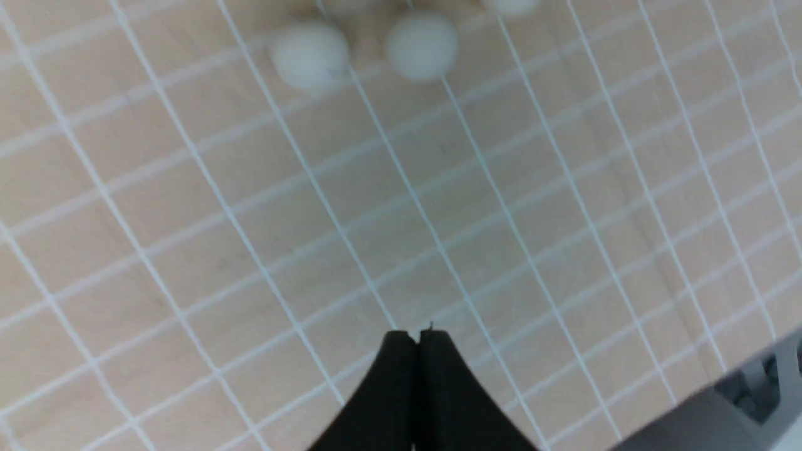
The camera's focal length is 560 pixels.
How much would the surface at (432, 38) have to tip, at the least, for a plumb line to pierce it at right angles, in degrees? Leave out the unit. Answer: 27
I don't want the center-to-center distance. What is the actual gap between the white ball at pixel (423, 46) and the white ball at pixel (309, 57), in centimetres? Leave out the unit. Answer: 2.4
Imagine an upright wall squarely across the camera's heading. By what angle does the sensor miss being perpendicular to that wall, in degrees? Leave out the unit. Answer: 17
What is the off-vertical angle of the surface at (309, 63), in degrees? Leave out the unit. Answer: 67
